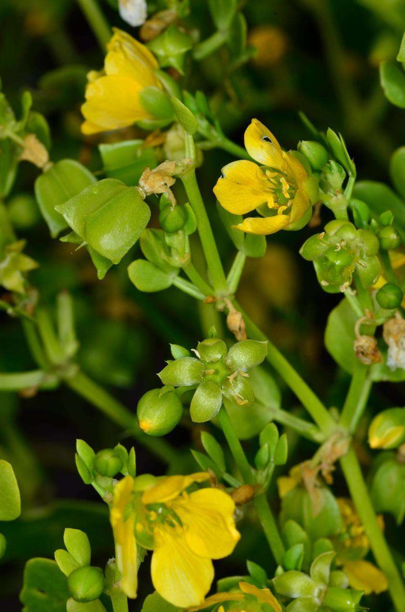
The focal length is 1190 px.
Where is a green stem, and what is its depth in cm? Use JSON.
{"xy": [250, 480], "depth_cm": 12.1}
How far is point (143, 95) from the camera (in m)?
0.128
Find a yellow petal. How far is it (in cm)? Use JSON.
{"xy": [124, 536], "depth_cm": 10.4}
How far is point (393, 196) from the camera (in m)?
0.139
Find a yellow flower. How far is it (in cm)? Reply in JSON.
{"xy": [175, 534], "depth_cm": 11.1}
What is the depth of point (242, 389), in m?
0.112
